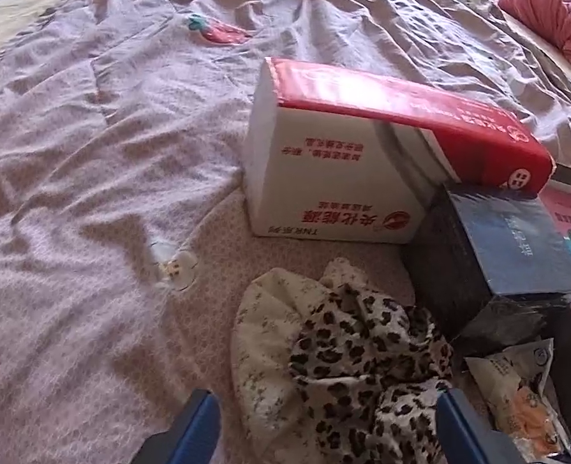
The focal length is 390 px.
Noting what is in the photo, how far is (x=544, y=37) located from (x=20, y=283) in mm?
1298

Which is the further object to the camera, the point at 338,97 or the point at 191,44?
the point at 191,44

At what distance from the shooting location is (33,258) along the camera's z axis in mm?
175

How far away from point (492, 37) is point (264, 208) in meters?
0.649

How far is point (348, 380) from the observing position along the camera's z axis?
142mm

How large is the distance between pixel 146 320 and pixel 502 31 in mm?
770

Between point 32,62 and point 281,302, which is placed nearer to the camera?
point 281,302

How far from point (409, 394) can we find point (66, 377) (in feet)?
0.478

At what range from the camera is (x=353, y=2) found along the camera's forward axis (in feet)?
1.550

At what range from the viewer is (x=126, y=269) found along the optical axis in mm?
184

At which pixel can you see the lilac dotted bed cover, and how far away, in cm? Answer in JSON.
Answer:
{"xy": [36, 256], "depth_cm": 17.7}

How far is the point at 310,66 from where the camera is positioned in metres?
0.203

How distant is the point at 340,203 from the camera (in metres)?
0.206

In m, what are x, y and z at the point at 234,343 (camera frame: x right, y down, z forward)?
(-0.023, 0.048, 0.166)

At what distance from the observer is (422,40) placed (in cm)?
49.0

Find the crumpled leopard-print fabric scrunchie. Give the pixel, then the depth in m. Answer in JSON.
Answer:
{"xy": [374, 377], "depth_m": 0.146}

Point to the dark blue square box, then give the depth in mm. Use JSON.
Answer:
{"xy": [501, 249], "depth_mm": 170}

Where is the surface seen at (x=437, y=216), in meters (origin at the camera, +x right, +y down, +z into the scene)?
(0.082, -0.010, 0.202)

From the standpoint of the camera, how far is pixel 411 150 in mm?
186

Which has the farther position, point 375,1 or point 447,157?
point 375,1
